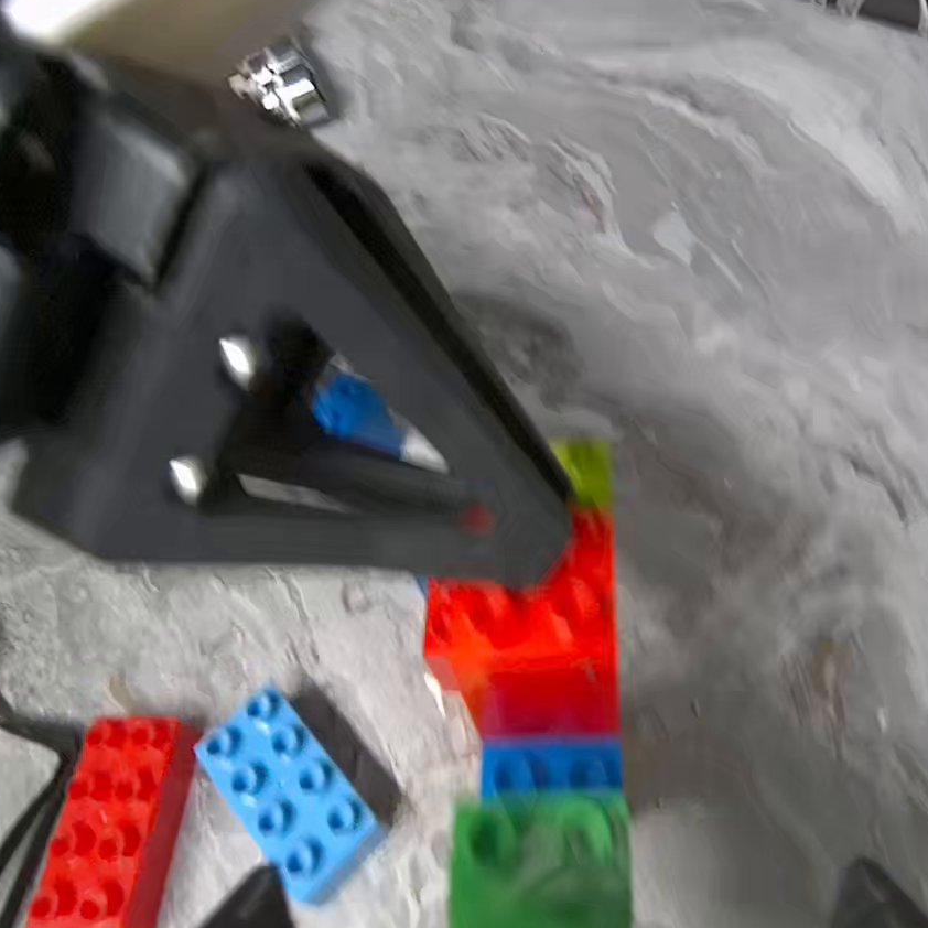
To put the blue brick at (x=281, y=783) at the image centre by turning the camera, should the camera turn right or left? Left.
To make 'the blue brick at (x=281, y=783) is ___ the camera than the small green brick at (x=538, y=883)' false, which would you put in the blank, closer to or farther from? Closer to.
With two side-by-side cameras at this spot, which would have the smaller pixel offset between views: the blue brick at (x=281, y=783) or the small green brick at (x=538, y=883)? The blue brick.
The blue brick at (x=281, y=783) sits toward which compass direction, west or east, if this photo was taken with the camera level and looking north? West.
